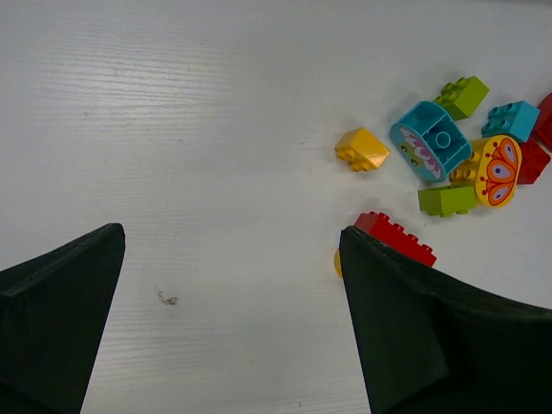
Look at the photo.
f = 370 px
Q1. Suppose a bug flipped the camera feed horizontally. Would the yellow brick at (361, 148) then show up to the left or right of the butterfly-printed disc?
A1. right

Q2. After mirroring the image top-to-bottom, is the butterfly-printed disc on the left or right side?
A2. right

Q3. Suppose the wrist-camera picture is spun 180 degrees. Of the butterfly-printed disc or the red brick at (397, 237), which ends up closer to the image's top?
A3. the red brick

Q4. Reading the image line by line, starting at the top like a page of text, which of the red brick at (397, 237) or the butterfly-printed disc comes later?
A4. the red brick

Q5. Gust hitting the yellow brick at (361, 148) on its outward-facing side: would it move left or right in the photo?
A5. left

